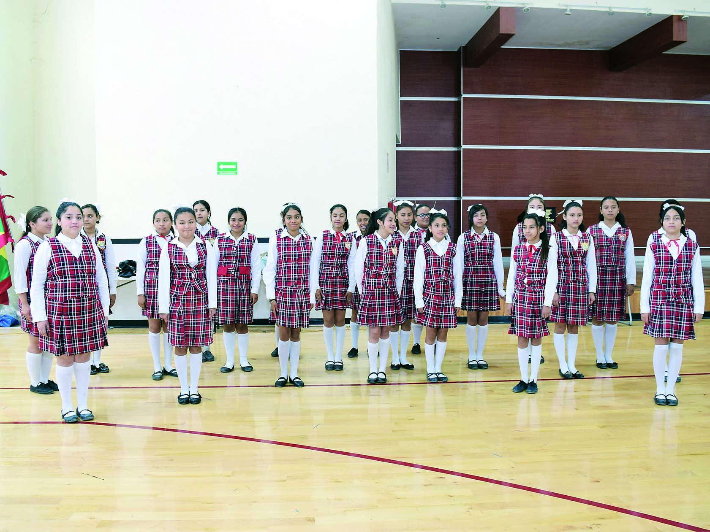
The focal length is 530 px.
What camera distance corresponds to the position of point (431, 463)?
2.64 meters

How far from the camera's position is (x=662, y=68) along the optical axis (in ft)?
28.1

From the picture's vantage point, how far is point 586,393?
3806 millimetres

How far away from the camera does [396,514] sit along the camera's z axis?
215 cm

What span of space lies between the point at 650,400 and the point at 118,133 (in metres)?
6.10

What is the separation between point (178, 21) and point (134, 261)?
9.50 ft

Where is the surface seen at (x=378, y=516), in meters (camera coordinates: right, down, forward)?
(0.09, 1.01, 2.14)

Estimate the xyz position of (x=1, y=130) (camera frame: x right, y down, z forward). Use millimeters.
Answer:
(-4251, -1628, 6443)

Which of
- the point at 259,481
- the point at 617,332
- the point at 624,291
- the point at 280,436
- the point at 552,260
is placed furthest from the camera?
the point at 617,332

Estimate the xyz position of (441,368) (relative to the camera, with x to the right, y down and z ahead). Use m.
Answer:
(0.73, 0.87, 4.52)

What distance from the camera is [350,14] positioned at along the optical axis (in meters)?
6.24

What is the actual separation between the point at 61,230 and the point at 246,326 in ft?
6.10

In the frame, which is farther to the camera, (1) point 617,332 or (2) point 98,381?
(1) point 617,332

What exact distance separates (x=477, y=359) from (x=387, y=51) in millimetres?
4113

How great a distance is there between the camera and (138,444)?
2925mm

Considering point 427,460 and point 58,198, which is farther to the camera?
point 58,198

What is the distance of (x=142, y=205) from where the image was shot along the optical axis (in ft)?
21.0

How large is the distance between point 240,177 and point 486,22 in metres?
4.10

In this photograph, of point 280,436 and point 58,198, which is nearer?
point 280,436

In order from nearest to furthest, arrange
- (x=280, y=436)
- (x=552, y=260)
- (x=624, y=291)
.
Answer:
(x=280, y=436), (x=552, y=260), (x=624, y=291)

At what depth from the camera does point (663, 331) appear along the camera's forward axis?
3481 millimetres

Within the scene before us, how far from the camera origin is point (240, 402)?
3633 mm

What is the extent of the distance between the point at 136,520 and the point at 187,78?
5450mm
